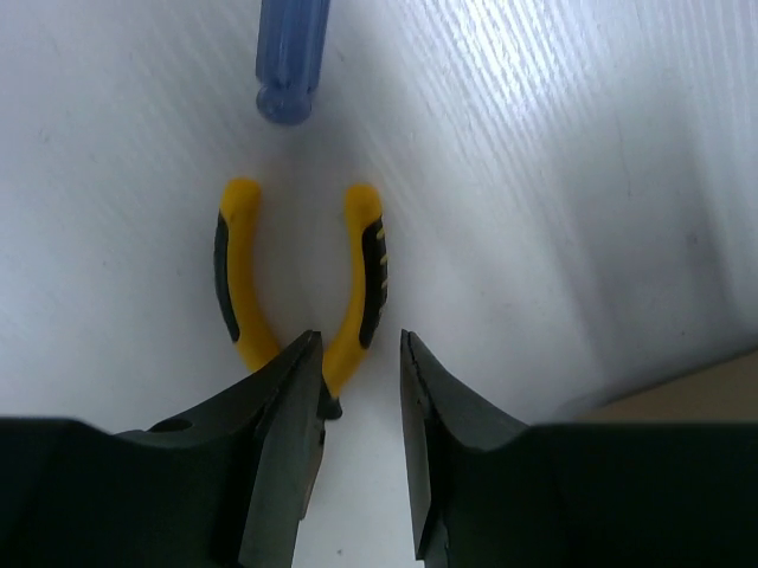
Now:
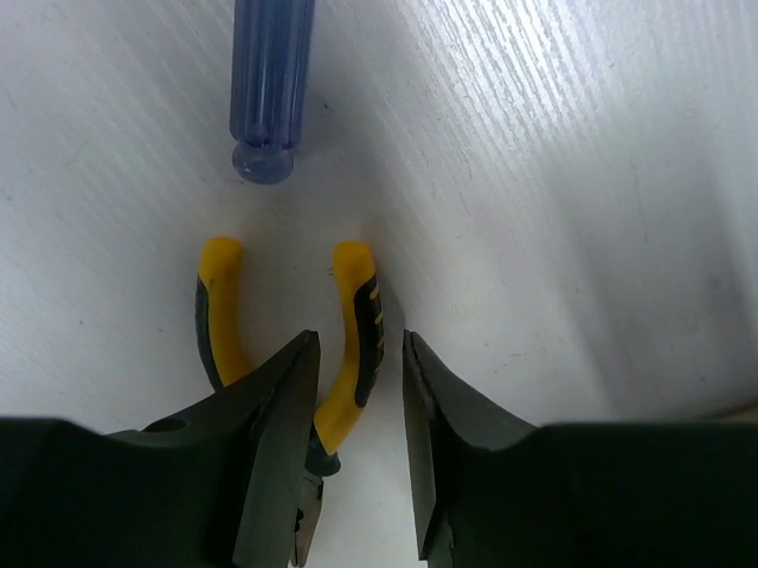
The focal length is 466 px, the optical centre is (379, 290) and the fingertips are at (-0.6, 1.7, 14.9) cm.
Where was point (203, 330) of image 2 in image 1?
[221, 266]
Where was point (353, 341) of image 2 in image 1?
[359, 281]
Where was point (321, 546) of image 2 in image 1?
[320, 498]
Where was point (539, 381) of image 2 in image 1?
[531, 333]
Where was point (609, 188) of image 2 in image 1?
[596, 144]
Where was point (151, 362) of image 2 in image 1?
[168, 305]
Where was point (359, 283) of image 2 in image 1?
[367, 223]
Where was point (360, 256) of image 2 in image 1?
[368, 199]
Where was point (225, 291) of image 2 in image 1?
[243, 227]
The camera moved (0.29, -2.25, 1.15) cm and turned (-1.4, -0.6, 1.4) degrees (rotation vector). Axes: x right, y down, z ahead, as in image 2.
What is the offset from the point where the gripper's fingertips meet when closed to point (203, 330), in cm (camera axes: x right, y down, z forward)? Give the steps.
Same point in image 1: (221, 266)
Lens distortion: small
Corrected for the turn = (221, 266) rotated by (1.4, 0.6, -1.4) degrees = (226, 258)
Shift in y = 258 - 330 = -72 px
Pixels from centre = 258 - 290 = -32 px
Depth = (focal length * move down - pixels from centre * move ahead) / shift = (466 * (-2.25) - (-32) * 1.15) / (-72) = (-1048.5 - (-36.8)) / (-72) = -1011.7 / (-72) = 14.1 cm
Right of the camera = (x - centre x) * depth / focal length = (203 - 379) * 14.1 / 466 = -5.3 cm
Down from the camera = (y - centre y) * depth / focal length = (330 - 290) * 14.1 / 466 = 1.2 cm
From the fingertips = (right, down, depth) - fingertips = (-5.3, 1.2, 14.1) - (-0.6, 1.7, 14.9) = (-4.7, -0.5, -0.8) cm
Between the fingers? maybe
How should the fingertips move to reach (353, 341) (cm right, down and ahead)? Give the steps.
Same point in image 1: (359, 281)
Lens distortion: small
Corrected for the turn = (359, 281) rotated by (1.4, 0.6, -1.4) degrees = (364, 270)
Shift in y = 270 - 341 = -71 px
Pixels from centre = 270 - 290 = -20 px
Depth = (focal length * move down - pixels from centre * move ahead) / shift = (466 * (-2.25) - (-20) * 1.15) / (-71) = (-1048.5 - (-23)) / (-71) = -1025.5 / (-71) = 14.4 cm
Right of the camera = (x - centre x) * depth / focal length = (353 - 379) * 14.4 / 466 = -0.8 cm
Down from the camera = (y - centre y) * depth / focal length = (341 - 290) * 14.4 / 466 = 1.6 cm
From the fingertips = (right, down, depth) - fingertips = (-0.8, 1.6, 14.4) - (-0.6, 1.7, 14.9) = (-0.2, -0.1, -0.5) cm
Between the fingers? yes
